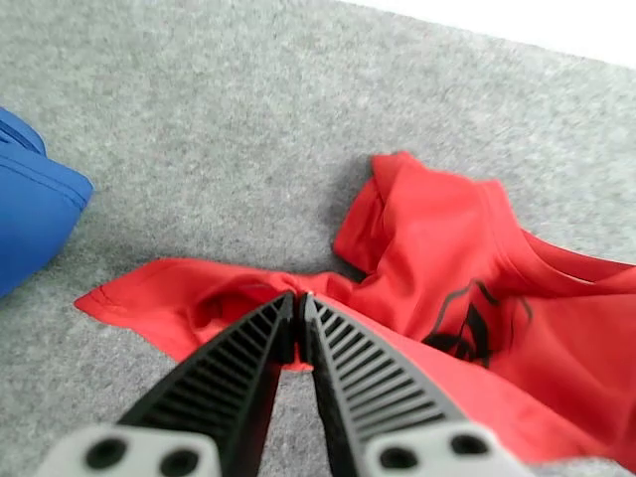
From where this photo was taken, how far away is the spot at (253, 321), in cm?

Looks like 11.9 centimetres.

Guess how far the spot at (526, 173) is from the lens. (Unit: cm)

It's 37.0 centimetres away.

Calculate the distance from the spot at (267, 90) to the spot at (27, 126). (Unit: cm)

Roughly 17.2 centimetres in a straight line.

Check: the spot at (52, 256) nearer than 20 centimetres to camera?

No

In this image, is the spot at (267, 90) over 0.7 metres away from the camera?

No

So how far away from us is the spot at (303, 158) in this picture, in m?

Estimated at 0.340 metres.

